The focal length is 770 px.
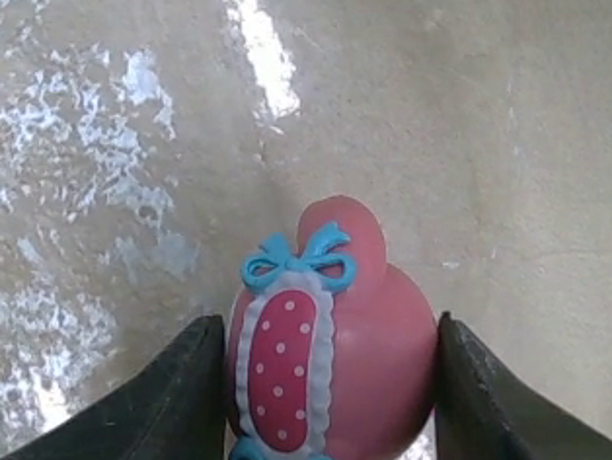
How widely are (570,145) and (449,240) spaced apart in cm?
3.9

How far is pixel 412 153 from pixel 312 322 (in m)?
0.07

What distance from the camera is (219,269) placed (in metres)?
0.17

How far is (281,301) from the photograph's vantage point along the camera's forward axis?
0.401ft

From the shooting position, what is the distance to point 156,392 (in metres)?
0.10

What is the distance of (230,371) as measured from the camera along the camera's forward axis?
126mm

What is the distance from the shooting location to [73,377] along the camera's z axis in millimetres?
168

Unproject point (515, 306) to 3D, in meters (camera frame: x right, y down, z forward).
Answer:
(0.051, 0.019, 0.184)

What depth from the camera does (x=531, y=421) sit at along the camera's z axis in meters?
0.09

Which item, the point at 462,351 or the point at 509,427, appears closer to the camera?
the point at 509,427

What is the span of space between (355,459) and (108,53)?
4.04 inches

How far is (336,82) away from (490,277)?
5.9cm

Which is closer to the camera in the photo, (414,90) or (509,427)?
(509,427)

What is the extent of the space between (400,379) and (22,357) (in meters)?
0.09

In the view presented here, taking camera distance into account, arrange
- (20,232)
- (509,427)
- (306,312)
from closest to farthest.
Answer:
1. (509,427)
2. (306,312)
3. (20,232)

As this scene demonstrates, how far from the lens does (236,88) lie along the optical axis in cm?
17.4

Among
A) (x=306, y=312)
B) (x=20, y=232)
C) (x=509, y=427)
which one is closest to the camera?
(x=509, y=427)

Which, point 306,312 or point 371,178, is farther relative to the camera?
point 371,178

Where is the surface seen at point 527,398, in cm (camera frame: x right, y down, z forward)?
(3.0, 2.3, 10.1)

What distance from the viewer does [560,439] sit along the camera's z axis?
86 mm

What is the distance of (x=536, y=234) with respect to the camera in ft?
0.61

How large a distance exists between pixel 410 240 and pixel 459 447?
8.0 cm

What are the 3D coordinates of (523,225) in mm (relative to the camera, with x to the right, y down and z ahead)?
(53, -1, 184)
